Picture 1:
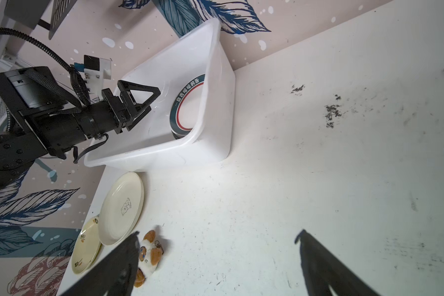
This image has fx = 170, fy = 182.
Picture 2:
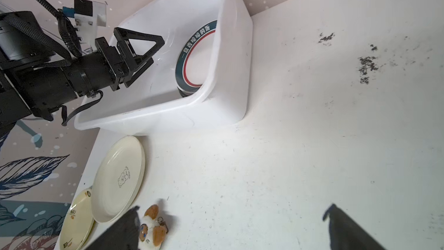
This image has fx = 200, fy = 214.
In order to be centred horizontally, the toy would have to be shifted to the right.
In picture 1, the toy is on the left.
